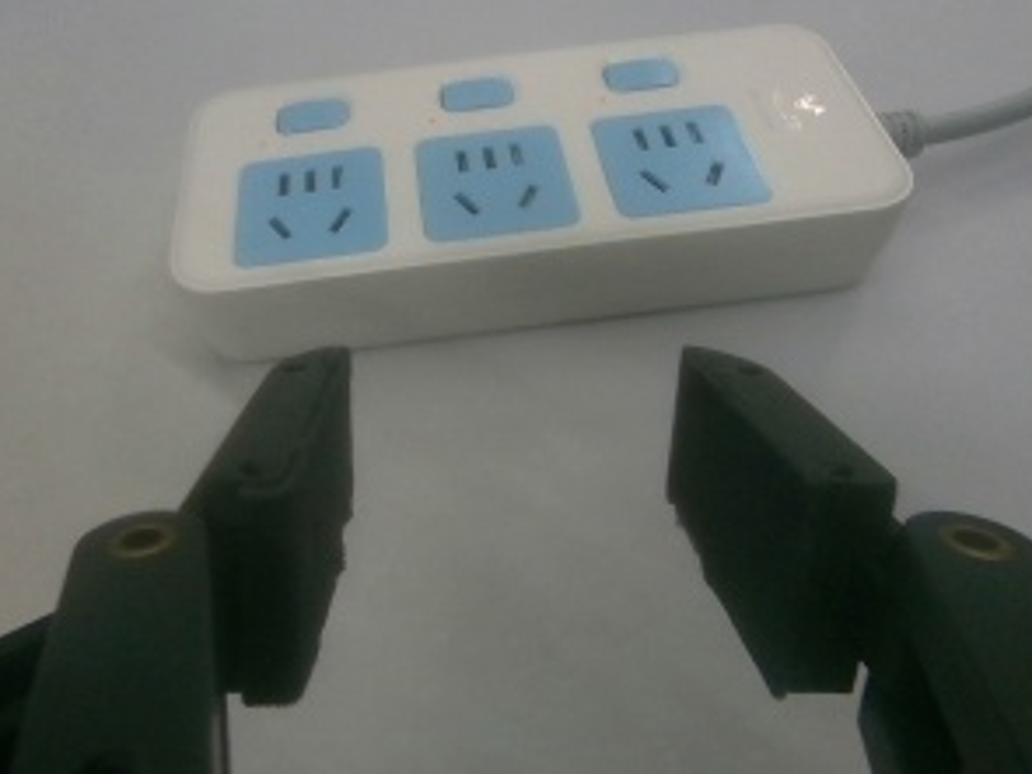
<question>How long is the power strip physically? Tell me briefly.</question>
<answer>close to 16 centimeters</answer>
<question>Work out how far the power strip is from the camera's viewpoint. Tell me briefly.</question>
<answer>Looks like 17 centimeters.</answer>
